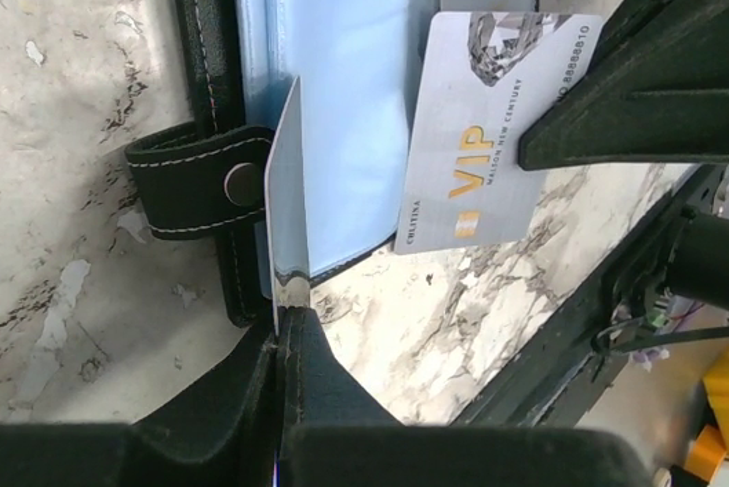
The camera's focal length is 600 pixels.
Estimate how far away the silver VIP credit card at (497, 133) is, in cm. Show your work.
True size ≈ 8.4 cm
Edges: (478, 245), (518, 12)
Size in the image = √((518 - 478)² + (245 - 12)²) = 236 px
Depth = focal length × true size / size in the image = 600 × 8.4 / 236 = 21.4 cm
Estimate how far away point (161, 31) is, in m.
0.14
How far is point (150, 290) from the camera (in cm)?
15.3
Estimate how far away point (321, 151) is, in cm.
16.4
